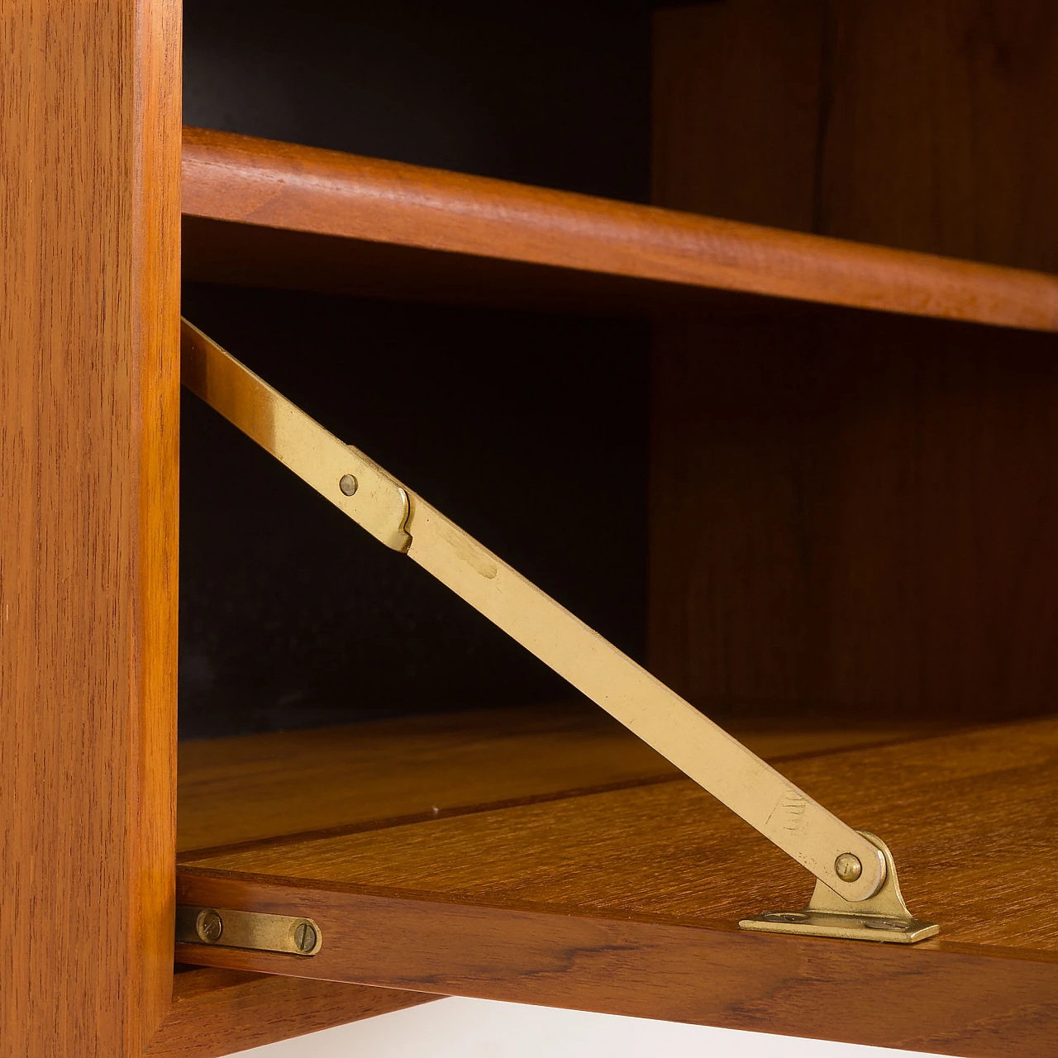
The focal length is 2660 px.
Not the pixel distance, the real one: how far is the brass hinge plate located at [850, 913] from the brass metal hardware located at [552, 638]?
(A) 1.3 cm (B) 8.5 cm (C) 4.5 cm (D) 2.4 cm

(B)

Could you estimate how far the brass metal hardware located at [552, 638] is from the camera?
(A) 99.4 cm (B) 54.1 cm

(B)

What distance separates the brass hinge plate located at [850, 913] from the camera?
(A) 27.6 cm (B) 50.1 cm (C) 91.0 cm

(B)

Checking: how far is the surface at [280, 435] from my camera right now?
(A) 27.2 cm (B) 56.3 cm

(B)

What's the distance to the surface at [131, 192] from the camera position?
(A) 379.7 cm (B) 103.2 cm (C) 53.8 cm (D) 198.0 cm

(C)

